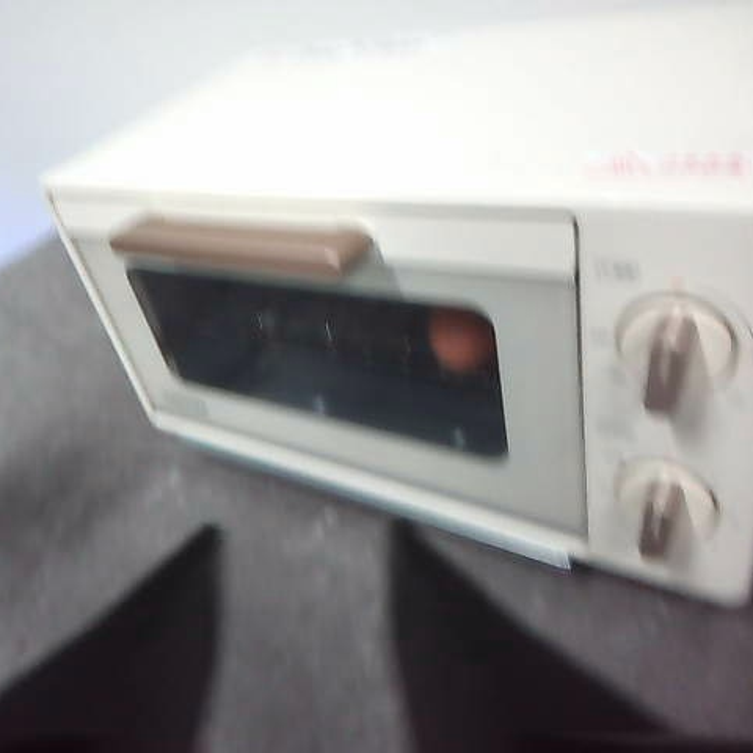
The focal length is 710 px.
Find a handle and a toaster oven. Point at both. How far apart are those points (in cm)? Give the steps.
Handle: pixel (306, 251), depth ~ 28.4 cm
Toaster oven: pixel (455, 281), depth ~ 28.3 cm
Offset across the image ~ 6.1 cm
Depth offset = 28.4 - 28.3 = 0.1 cm
Distance = sqrt(offset across the image**2 + depth offset**2) = sqrt(6.1**2 + 0.1**2) = 6.1 cm
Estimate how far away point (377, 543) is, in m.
0.403
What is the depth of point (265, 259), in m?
0.297
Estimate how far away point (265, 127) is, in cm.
38.2
